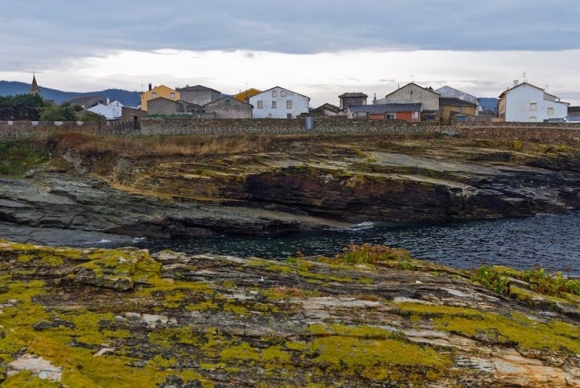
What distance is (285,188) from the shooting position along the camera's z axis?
5784cm

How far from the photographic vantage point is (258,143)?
68688 millimetres

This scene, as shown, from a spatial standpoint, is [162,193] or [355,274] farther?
[162,193]

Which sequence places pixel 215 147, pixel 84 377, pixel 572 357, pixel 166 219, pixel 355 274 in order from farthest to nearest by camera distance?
pixel 215 147
pixel 166 219
pixel 355 274
pixel 572 357
pixel 84 377

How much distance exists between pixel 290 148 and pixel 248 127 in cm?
1030

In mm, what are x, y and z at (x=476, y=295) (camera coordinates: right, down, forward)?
(5562, 3027, 15203)

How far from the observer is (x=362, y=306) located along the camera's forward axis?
1369 cm

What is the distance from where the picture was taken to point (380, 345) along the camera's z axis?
1159 cm

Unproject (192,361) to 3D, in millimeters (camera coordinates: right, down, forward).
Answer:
(-2042, 3526, 10727)

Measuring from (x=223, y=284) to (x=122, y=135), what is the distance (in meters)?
62.4

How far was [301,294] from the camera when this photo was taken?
1423 centimetres

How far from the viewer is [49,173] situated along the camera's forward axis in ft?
192

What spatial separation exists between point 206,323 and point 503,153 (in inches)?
2493

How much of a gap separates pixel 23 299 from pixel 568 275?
97.3 feet

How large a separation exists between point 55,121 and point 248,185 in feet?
118

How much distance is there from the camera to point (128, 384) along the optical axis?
31.7 ft

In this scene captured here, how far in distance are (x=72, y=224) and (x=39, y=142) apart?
21588mm

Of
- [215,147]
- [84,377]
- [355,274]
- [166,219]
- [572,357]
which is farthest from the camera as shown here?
[215,147]

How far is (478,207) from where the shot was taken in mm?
60125

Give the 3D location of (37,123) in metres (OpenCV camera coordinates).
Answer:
(-35.79, -9.93, 72.25)

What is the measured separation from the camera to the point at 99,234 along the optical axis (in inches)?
1986

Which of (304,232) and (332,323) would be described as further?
(304,232)

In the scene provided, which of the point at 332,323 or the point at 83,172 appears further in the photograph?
the point at 83,172
